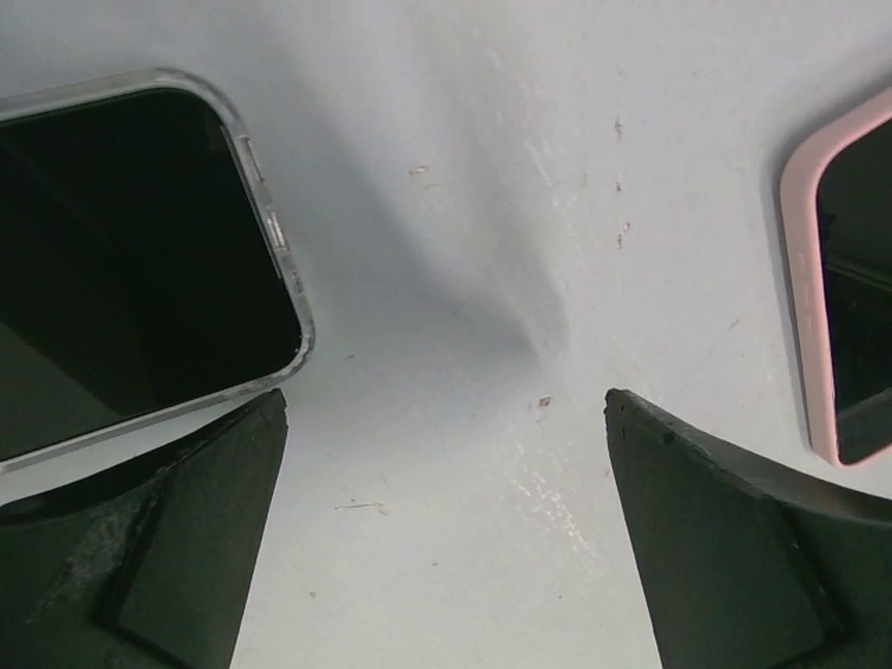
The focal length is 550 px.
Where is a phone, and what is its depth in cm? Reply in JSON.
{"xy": [154, 305], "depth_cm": 12.4}
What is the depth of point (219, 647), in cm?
10.8
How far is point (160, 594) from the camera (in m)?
0.09
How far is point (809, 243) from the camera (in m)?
0.17
